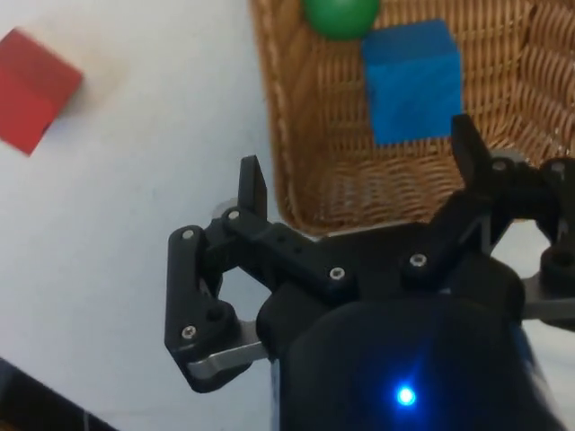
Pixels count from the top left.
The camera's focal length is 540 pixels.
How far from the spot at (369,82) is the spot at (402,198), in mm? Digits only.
109
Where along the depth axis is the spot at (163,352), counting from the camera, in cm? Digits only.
59.0
